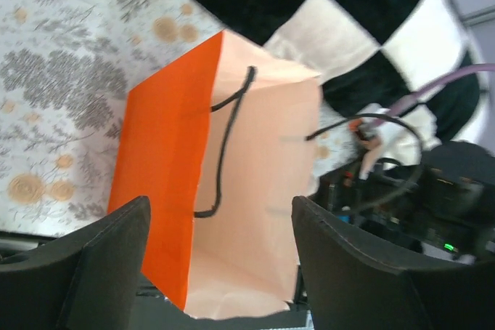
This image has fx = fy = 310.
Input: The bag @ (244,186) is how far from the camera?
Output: About 35.4 cm.
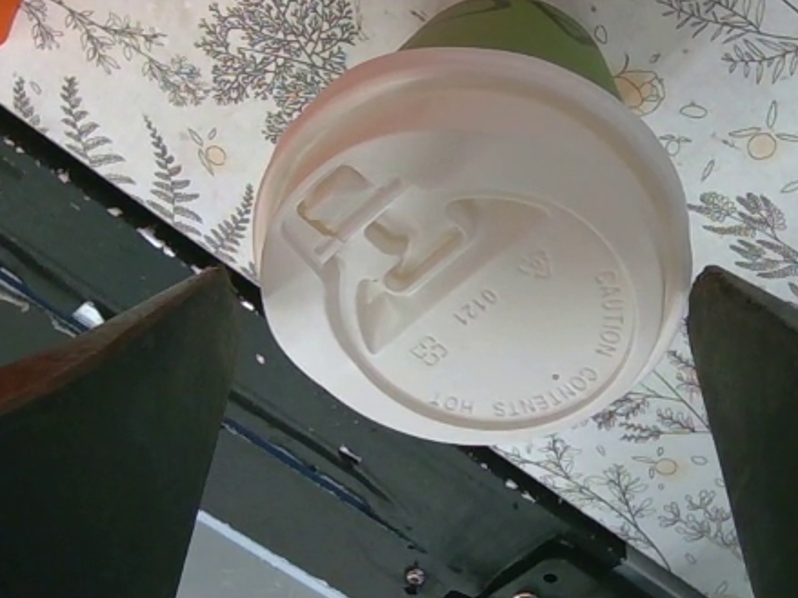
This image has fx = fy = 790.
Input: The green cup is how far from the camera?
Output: About 21.3 cm.
